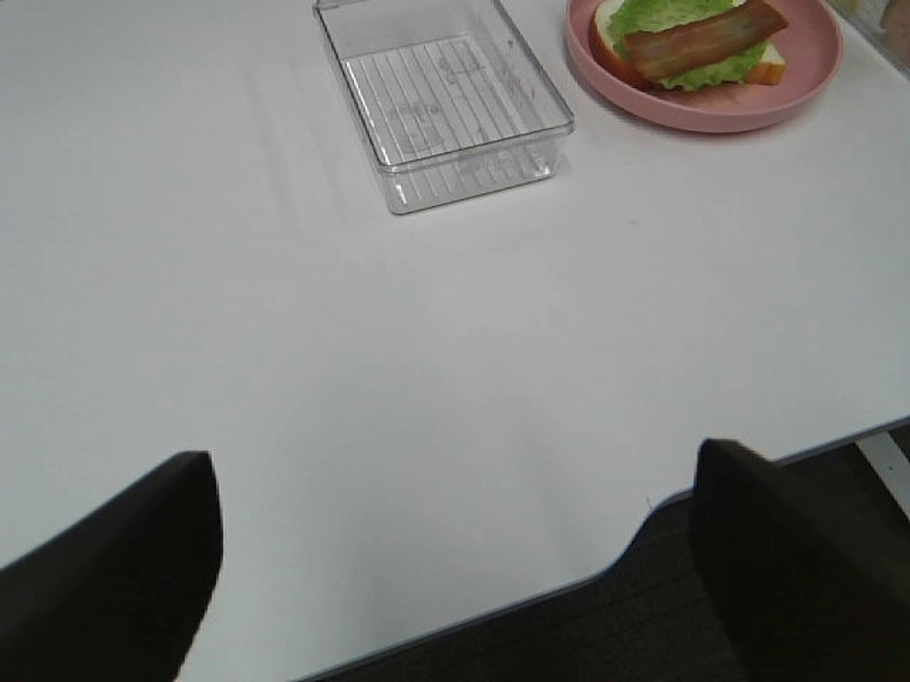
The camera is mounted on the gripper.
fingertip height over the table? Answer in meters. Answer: 0.233 meters
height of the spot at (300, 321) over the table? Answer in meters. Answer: 0.000 meters
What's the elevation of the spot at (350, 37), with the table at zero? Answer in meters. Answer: 0.016 meters
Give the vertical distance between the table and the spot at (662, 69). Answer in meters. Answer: 0.031 meters
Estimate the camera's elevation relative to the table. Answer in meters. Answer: 0.350 meters
